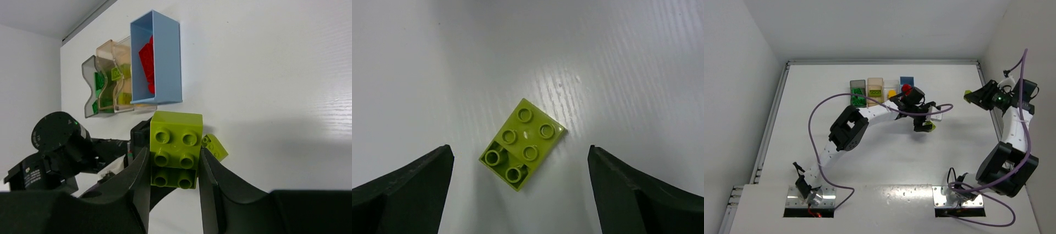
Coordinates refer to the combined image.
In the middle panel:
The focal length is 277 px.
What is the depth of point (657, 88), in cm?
16.8
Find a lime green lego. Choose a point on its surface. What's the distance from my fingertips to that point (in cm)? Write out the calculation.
Where the fingertips would meet: at (519, 154), depth ≈ 14.9 cm
Lime green lego: at (522, 145), depth ≈ 16.7 cm
Forward = object depth − fingertip depth = 16.7 − 14.9 = 1.8 cm
Right of the fingertips ≈ 0.1 cm
Down from the fingertips ≈ -0.4 cm
Distance = √(forward² + right² + down²) = √(1.8² + 0.1² + (-0.4)²) = 1.8 cm
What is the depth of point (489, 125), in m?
0.187
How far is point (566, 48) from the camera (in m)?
0.181
